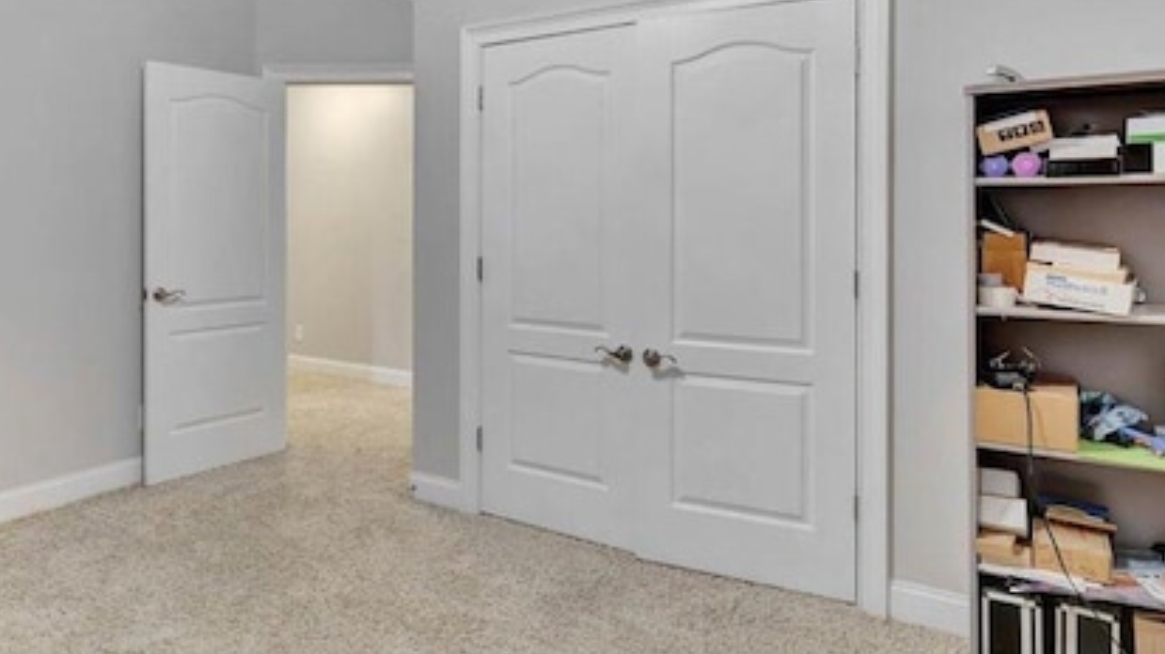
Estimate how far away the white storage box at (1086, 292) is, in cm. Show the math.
Endpoints: (1023, 284), (1136, 295)
Real span ~ 29.1 cm
Span in pixels = sqrt((1136 - 1023)**2 + (295 - 284)**2) = 114 px
Focal length ~ 950 px
Depth = focal length * real span / span in pixels = 950 * 29.1 / 114 = 242.5 cm
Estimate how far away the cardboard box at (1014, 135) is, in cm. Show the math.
Endpoints: (976, 140), (1052, 125)
Real span ~ 20.5 cm
Span in pixels = sqrt((1052 - 976)**2 + (140 - 125)**2) = 77 px
Depth = focal length * real span / span in pixels = 950 * 20.5 / 77 = 252.9 cm
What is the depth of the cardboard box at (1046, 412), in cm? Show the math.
Endpoints: (973, 414), (1080, 414)
Real span ~ 27.7 cm
Span in pixels = 1080 - 973 = 107 px
Depth = focal length * real span / span in pixels = 950 * 27.7 / 107 = 245.9 cm
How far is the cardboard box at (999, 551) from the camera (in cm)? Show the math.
Endpoints: (974, 546), (1031, 552)
Real span ~ 15.0 cm
Span in pixels = sqrt((1031 - 974)**2 + (552 - 546)**2) = 57 px
Depth = focal length * real span / span in pixels = 950 * 15.0 / 57 = 250.0 cm
